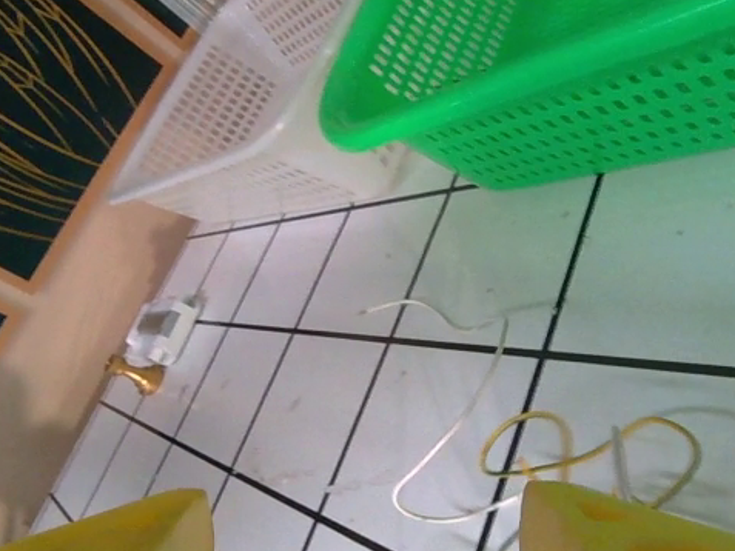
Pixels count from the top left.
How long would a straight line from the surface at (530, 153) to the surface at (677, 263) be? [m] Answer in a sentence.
The estimated distance from the surface at (677, 263) to the surface at (530, 153) is 0.076 m.
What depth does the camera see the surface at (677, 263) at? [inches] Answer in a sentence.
From where the picture was taken, the surface at (677, 263) is about 9.3 in away.
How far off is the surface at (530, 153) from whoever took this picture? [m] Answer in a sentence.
Seen from the camera, the surface at (530, 153) lies at a depth of 0.271 m.
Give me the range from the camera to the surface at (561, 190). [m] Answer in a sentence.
The distance between the lens and the surface at (561, 190) is 0.302 m.
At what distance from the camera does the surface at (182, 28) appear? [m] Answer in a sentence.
From the lens, the surface at (182, 28) is about 0.768 m away.
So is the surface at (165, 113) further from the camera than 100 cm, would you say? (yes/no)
no
